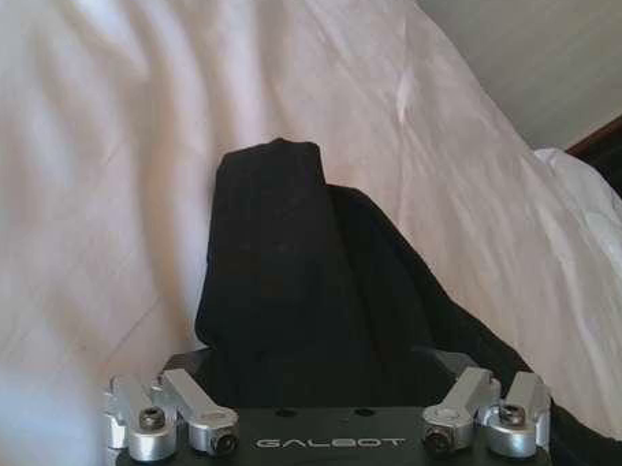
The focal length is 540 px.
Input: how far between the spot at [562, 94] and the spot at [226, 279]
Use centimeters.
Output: roughly 367.8 cm
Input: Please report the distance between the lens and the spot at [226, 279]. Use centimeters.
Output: About 22.7 cm from the camera.
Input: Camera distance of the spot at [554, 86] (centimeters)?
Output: I'd say 340.2 cm.
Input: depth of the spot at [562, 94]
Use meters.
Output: That's 3.422 m.
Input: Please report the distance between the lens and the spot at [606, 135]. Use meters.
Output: The spot at [606, 135] sits about 3.390 m away.
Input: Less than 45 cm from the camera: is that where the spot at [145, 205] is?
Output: Yes
